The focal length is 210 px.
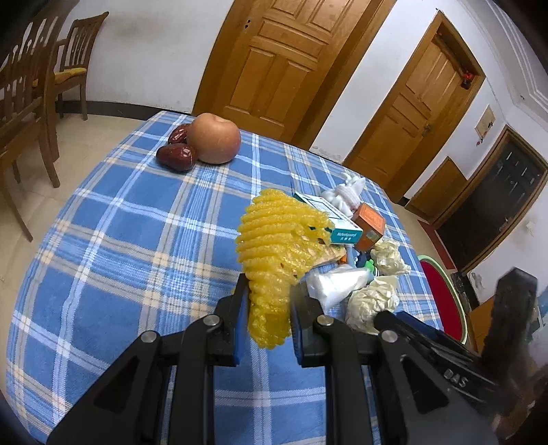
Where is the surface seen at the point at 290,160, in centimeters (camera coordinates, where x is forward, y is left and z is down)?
(37.1, -3.6, -12.0)

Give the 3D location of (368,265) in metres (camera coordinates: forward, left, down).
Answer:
(0.231, -0.117, 0.047)

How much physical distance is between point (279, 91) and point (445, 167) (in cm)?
203.4

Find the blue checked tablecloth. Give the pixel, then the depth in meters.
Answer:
(137, 240), 0.159 meters

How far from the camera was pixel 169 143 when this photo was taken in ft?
0.851

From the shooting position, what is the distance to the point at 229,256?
0.190 meters

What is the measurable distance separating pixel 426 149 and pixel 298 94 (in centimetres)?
150.3

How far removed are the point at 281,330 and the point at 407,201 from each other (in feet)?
8.783

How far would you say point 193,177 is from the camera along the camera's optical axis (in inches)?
9.47

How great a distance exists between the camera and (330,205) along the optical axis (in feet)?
0.879

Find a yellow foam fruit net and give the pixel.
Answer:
(274, 246)

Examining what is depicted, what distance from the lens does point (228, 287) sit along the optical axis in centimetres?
16.9

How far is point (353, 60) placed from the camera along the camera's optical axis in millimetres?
1067

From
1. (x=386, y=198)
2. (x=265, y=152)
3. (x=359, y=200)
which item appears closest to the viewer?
(x=359, y=200)

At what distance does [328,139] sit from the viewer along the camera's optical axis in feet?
5.189

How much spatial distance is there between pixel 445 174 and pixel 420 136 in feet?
1.943

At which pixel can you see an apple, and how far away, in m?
[214,139], 0.237 m

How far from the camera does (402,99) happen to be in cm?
143.3

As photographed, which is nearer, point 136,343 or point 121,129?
point 136,343

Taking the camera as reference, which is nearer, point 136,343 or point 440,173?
point 136,343
